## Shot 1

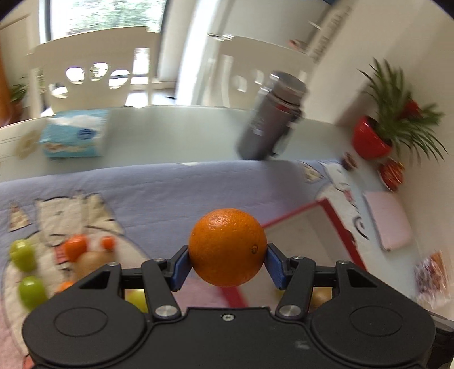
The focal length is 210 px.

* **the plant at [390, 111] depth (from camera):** 446 millimeters.
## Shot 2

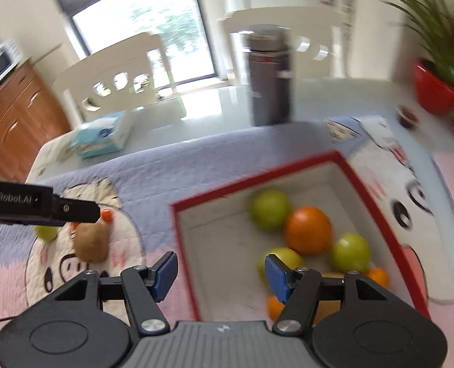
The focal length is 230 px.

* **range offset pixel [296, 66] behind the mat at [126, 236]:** 260 millimeters.
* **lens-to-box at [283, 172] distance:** 267 millimeters.
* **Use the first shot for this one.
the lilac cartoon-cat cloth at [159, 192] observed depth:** 313 millimeters.
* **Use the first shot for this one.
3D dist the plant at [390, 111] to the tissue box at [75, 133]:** 779 millimeters.
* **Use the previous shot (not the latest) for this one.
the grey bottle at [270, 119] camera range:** 341 millimeters.
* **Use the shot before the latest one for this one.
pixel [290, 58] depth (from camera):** 529 millimeters.
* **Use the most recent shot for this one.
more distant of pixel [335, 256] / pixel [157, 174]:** Pixel [157, 174].
